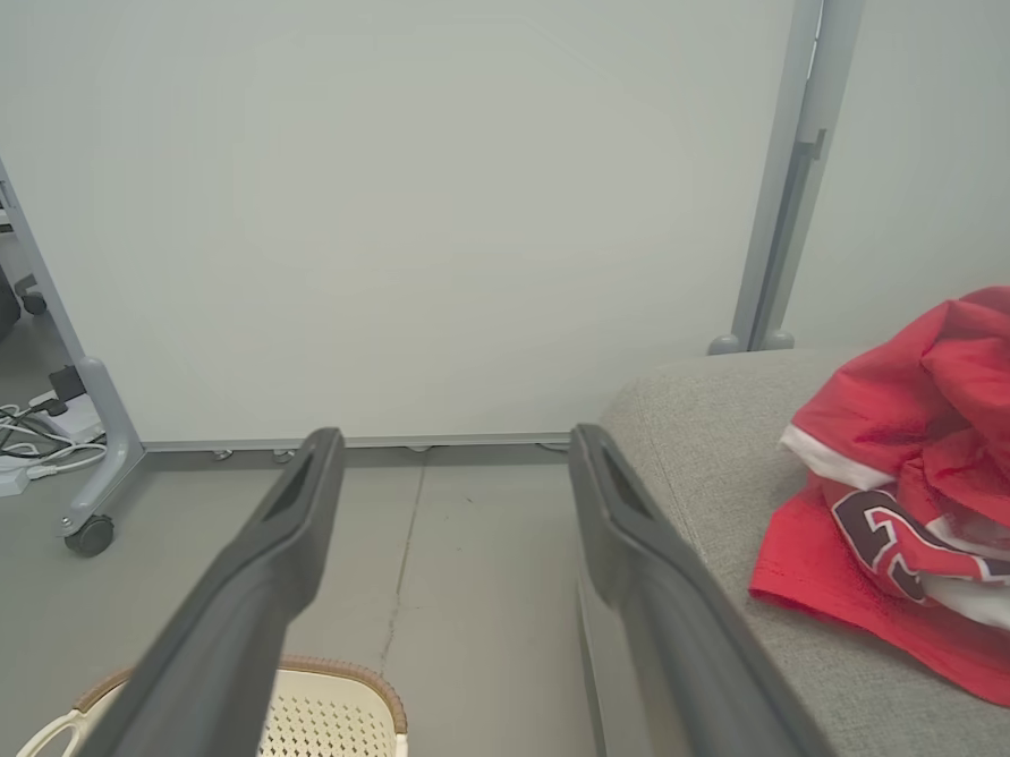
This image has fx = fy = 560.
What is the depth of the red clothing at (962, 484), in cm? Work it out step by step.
Actual size ≈ 17.4 cm
Endpoints: (962, 297), (962, 687)
Size in the image = 687 − 297 = 390 px
Depth = focal length × actual size ÷ size in the image = 560 × 17.4 ÷ 390 = 25.0 cm
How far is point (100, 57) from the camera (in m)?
0.63
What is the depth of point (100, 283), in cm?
77.2
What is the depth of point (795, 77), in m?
0.61
